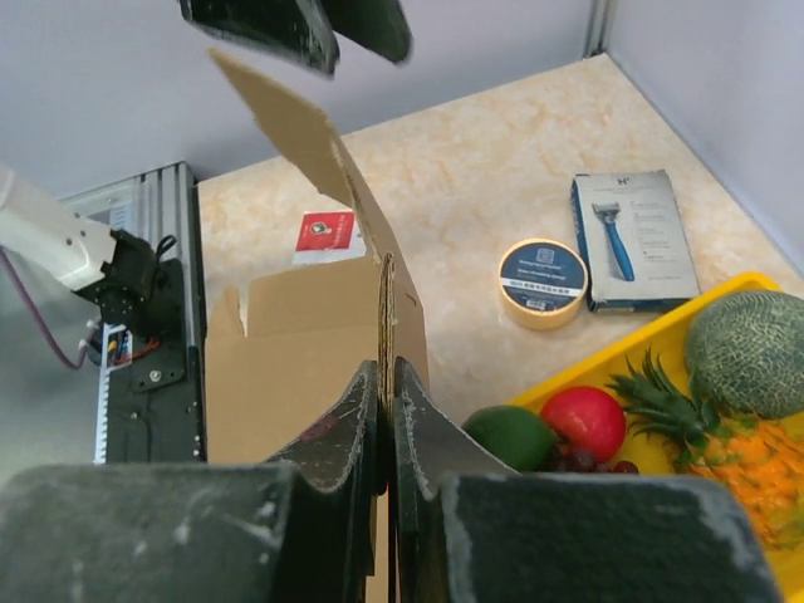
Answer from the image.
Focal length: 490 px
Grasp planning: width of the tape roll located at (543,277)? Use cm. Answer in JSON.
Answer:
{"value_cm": 9.9}
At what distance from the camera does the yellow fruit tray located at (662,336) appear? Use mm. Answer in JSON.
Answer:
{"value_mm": 496}
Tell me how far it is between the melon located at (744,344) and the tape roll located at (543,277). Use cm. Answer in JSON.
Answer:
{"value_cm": 20.9}
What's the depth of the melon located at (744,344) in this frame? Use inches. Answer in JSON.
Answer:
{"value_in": 16.6}
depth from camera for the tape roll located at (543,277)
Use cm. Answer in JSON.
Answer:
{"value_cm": 56.8}
